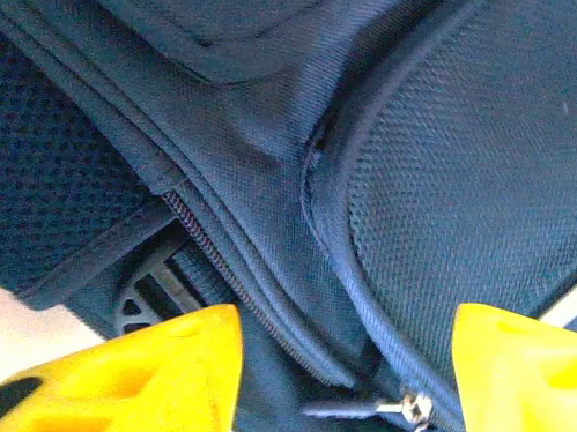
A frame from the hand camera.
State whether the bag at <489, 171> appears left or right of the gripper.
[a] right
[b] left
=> a
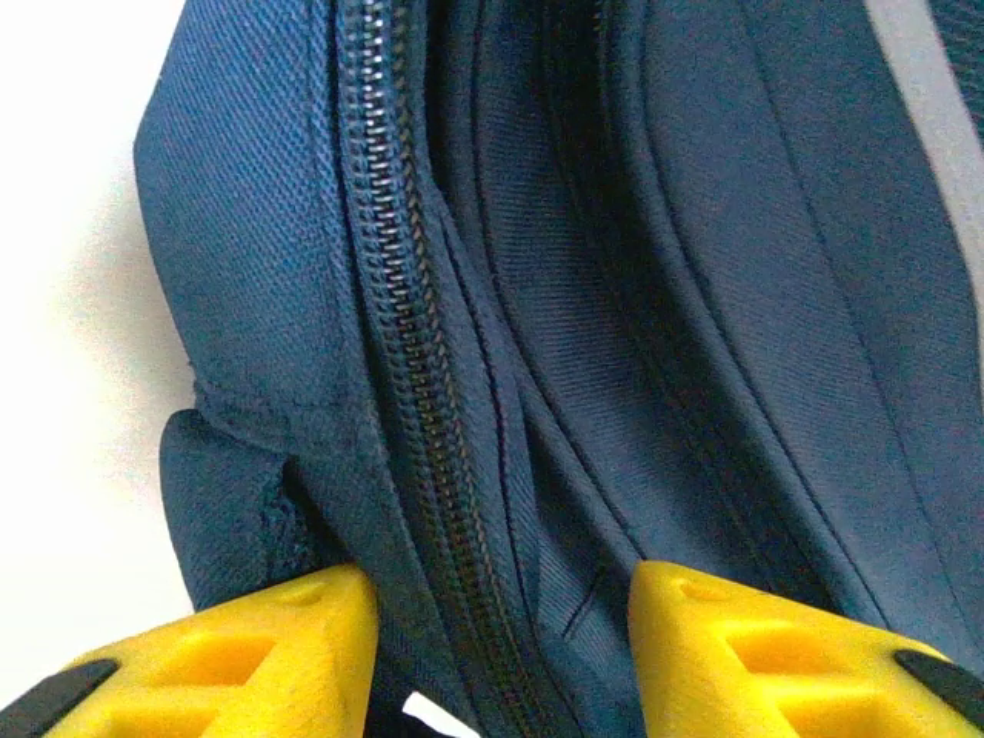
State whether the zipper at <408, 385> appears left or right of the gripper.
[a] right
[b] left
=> b
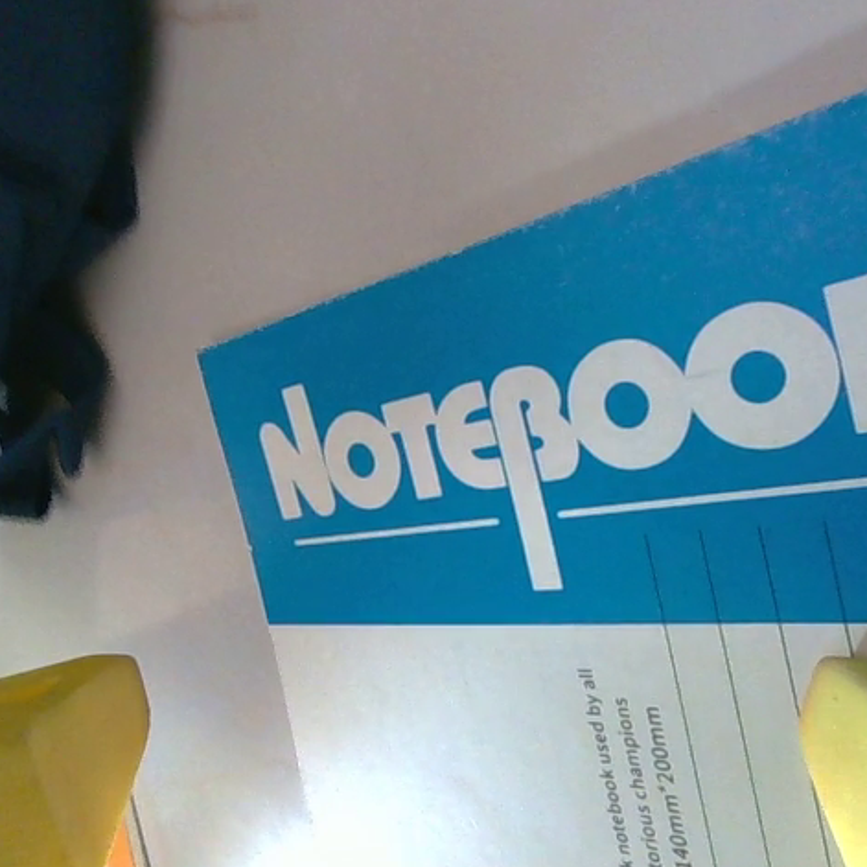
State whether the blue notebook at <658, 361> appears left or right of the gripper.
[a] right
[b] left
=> a
